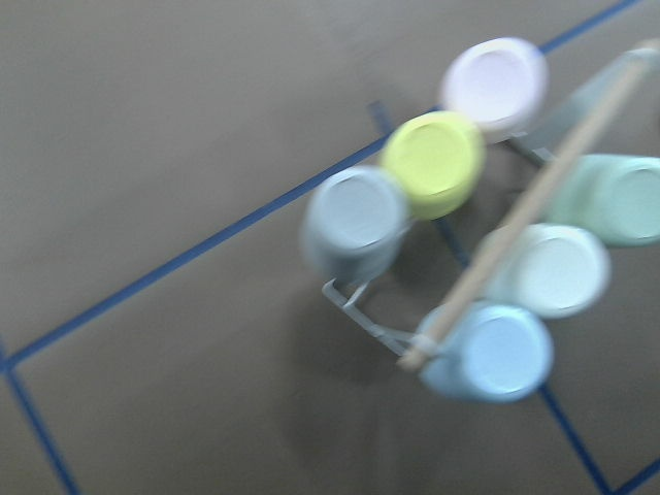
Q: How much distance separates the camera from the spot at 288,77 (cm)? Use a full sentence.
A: The camera is separated from the spot at 288,77 by 44.2 centimetres.
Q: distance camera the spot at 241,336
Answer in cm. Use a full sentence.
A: From the lens, the spot at 241,336 is about 42.1 centimetres away.
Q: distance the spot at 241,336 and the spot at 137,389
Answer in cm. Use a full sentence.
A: The segment joining the spot at 241,336 and the spot at 137,389 has a length of 9.9 centimetres.
